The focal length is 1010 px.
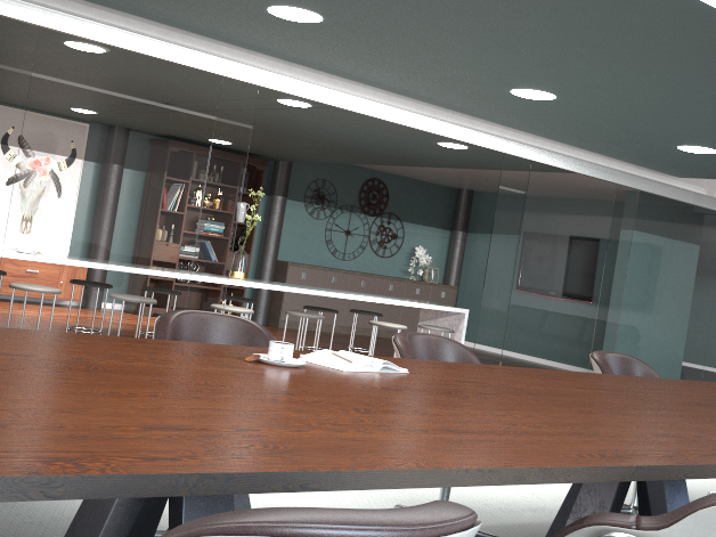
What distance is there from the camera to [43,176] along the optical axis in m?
4.94

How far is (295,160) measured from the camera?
39.1 ft

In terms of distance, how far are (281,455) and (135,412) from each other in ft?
1.00

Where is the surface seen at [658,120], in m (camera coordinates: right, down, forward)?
(1.68, -0.83, 5.61)

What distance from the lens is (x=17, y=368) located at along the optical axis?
6.38 ft

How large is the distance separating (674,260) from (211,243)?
434 cm

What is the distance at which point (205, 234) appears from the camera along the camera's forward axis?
5.54 m

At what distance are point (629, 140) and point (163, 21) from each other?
313 centimetres

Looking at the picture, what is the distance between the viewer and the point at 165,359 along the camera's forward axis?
2411 mm

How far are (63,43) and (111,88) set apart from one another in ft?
1.05

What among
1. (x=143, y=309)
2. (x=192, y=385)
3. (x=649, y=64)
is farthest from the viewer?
(x=143, y=309)

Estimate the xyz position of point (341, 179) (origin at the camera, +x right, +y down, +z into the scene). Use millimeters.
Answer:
(-218, -1181, 13384)

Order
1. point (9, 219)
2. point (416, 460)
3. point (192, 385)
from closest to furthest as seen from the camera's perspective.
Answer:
point (416, 460) → point (192, 385) → point (9, 219)

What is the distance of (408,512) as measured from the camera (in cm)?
107

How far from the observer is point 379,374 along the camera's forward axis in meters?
2.80

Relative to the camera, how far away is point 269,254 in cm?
1253

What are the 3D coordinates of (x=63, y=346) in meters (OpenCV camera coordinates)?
(-0.69, 0.18, 2.37)

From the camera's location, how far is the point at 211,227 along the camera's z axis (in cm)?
556

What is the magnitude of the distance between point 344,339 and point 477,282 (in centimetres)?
285

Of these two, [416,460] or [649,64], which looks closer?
[416,460]

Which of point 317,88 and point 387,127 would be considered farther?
point 387,127

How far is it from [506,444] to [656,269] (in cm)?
653

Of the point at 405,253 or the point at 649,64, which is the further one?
the point at 405,253
